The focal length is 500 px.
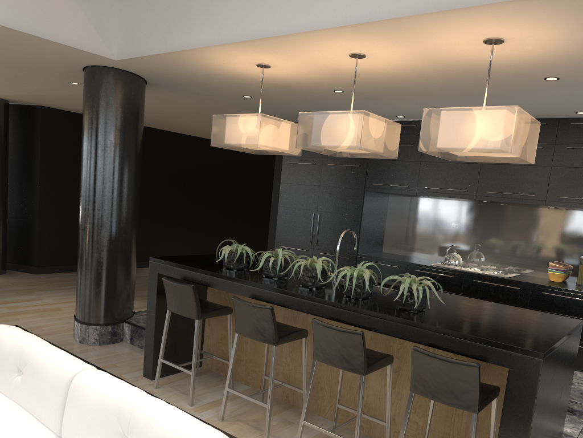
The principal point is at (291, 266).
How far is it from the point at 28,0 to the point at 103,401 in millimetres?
3322

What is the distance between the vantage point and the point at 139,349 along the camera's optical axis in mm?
5156

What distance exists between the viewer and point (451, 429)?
333cm

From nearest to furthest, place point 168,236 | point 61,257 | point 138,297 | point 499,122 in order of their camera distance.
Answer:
point 499,122 < point 138,297 < point 61,257 < point 168,236

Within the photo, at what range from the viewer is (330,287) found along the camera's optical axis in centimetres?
365

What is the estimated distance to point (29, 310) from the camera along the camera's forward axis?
20.3ft

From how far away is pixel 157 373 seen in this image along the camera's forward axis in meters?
4.19

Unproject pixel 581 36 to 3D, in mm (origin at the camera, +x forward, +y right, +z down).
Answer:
(2821, 1625, -1295)

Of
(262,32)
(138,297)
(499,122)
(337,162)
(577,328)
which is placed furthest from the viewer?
(138,297)

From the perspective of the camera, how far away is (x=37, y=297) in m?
6.87

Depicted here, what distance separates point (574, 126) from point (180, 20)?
3.87 meters

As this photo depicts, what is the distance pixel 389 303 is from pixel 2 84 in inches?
232

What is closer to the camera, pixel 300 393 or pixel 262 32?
pixel 262 32

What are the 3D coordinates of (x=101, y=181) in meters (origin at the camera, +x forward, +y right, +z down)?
(4.91, -1.86, -0.84)

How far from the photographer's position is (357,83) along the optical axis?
176 inches

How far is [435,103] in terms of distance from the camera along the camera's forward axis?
196 inches

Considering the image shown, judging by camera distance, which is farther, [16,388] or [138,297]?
[138,297]

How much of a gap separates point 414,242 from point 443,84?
2936 mm

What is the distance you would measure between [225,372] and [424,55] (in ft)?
10.1

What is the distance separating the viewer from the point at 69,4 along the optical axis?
4084 mm

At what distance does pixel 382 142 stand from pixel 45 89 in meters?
4.95

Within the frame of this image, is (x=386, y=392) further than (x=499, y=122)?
Yes

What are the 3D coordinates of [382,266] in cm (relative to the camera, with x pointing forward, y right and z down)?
(640, 116, -2)
